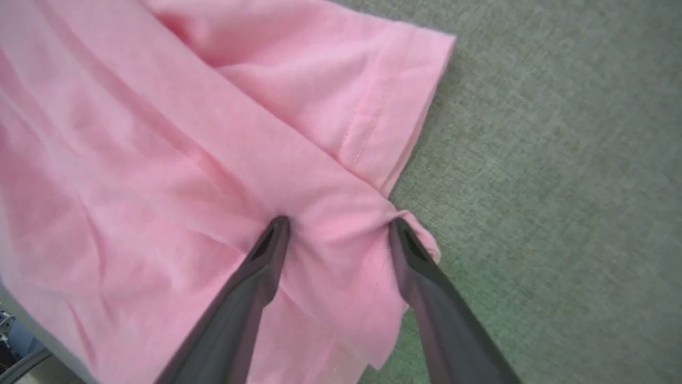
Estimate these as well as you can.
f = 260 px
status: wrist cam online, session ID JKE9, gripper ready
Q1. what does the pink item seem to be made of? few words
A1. thin woven cloth

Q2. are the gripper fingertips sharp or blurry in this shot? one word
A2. blurry

Q3. Range to the fabric seen at (160, 160)?
A3. Roughly 9.3 centimeters.

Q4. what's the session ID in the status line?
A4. session ID JKE9

Q5. The point at (623, 159) is how far from the fabric seen at (160, 160)?
A5. approx 16.5 centimeters

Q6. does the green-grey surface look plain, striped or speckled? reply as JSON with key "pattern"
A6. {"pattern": "speckled"}

